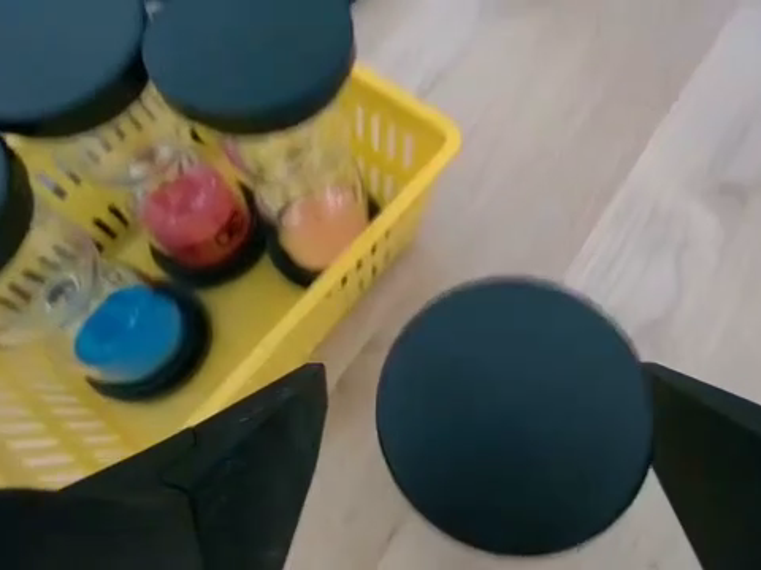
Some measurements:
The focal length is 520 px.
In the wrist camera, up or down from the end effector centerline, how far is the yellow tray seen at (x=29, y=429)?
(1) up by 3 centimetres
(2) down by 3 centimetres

(2)

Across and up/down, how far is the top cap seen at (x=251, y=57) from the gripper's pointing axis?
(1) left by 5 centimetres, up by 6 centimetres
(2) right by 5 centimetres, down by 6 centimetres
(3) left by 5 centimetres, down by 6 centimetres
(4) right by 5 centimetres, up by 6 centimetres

(1)

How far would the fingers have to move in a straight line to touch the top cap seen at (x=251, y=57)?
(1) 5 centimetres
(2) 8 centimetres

(2)

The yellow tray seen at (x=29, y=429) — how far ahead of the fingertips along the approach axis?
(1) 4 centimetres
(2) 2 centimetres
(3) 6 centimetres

(2)

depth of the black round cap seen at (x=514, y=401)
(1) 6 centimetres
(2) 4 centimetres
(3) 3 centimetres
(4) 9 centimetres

(4)

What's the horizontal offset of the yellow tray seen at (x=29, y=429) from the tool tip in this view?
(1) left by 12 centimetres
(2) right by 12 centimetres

(1)

